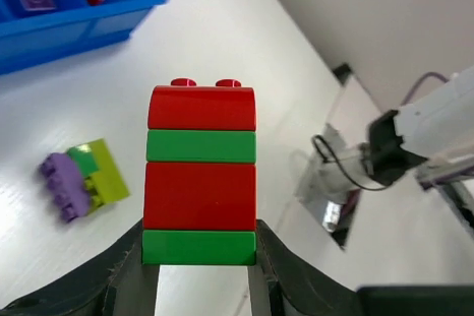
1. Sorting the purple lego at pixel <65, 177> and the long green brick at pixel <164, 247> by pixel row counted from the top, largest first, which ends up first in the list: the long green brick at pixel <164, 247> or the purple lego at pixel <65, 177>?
the long green brick
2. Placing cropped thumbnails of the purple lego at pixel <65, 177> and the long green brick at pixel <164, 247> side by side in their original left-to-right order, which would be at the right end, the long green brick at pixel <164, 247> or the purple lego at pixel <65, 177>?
the long green brick
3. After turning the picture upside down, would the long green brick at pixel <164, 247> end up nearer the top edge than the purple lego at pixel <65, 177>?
yes
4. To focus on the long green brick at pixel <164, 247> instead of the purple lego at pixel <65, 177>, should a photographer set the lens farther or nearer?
nearer
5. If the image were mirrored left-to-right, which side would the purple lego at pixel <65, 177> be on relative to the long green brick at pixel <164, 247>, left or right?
right
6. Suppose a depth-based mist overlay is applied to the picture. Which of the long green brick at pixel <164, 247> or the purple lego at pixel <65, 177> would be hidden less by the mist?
the long green brick
